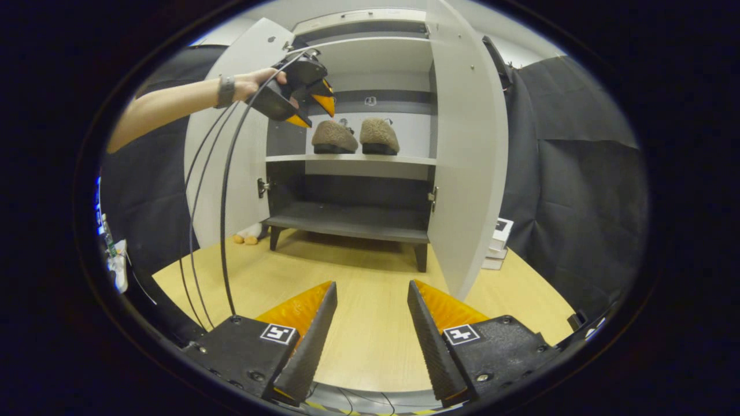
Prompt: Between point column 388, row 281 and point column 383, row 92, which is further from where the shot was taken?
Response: The more distant is point column 383, row 92.

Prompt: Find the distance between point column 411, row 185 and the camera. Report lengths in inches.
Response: Estimated at 25.2 inches.

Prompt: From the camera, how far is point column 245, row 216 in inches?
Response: The depth is 15.3 inches.

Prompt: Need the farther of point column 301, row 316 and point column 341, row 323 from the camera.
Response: I'd go with point column 341, row 323.

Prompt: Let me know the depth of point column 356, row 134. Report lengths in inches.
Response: 24.9 inches from the camera.

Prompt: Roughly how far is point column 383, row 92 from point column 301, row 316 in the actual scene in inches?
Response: Close to 29.8 inches.

